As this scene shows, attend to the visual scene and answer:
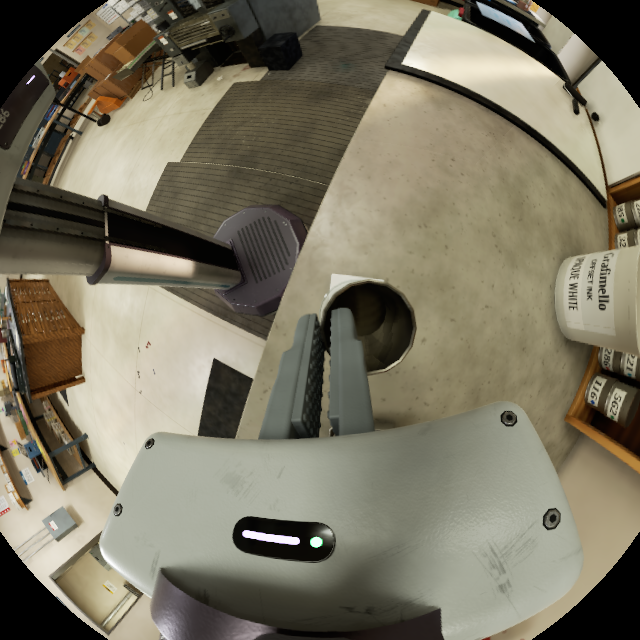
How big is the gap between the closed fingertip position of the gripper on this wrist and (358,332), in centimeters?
8.0

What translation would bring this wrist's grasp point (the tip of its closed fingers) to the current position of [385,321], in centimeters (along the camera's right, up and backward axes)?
(5.4, -0.6, -6.0)

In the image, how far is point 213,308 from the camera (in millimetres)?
1279

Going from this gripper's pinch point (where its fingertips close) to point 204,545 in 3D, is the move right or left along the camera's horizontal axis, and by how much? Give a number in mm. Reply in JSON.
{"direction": "left", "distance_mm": 28}

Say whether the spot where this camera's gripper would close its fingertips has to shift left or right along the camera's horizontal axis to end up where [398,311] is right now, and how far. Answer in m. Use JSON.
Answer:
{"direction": "right", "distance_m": 0.047}

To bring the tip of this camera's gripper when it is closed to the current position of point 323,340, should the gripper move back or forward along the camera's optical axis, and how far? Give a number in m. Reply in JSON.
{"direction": "back", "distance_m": 0.024}

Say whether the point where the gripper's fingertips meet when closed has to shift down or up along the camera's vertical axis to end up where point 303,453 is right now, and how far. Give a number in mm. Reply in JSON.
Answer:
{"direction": "down", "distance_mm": 32}

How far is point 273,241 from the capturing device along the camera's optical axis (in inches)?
36.82

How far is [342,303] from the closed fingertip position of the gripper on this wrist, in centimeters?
7.3

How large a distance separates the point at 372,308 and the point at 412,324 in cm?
9.8

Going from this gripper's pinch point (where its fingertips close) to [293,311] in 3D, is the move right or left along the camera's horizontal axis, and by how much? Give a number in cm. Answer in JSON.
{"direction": "left", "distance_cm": 4.7}

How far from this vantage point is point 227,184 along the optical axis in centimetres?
120.3

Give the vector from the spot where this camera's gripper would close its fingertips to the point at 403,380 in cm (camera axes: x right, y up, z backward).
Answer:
(12.7, -10.1, -19.7)

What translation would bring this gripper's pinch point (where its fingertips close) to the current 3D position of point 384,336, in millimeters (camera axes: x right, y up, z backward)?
(46, -17, -32)

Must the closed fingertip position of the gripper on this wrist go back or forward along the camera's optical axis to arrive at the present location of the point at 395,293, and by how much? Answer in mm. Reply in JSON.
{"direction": "back", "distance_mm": 27}

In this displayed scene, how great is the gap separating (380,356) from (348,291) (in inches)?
3.45

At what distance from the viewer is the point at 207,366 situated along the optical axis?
1.327 meters

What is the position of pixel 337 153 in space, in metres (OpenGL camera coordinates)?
(0.101, 0.962, -1.093)

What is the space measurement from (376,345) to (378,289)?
4.2cm

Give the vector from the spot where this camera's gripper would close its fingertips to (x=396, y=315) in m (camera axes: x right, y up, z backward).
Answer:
(0.049, -0.001, -0.014)
